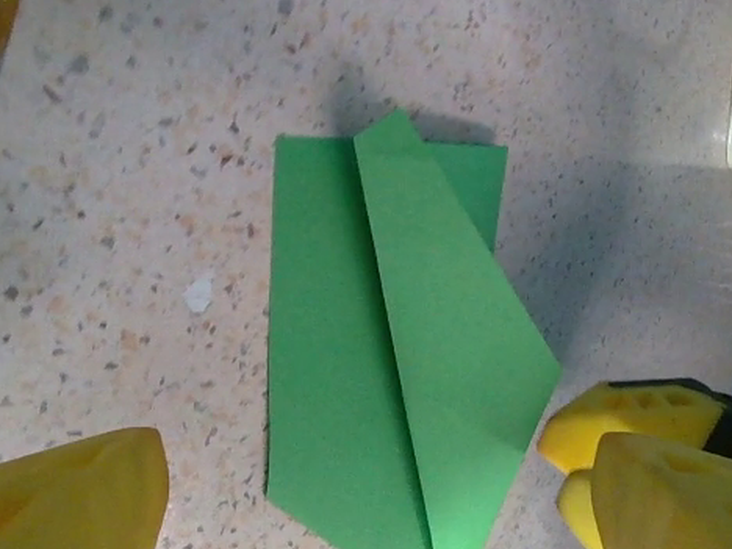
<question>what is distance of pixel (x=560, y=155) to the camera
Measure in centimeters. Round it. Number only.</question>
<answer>25</answer>
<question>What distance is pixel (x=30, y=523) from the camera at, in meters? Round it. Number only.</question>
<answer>0.07</answer>
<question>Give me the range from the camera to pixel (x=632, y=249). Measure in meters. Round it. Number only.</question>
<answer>0.34</answer>
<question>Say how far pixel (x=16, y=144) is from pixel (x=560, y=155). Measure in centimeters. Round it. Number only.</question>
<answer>21</answer>
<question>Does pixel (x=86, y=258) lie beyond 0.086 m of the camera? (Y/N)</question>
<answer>Y</answer>
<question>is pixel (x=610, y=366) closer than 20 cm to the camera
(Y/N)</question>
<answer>N</answer>
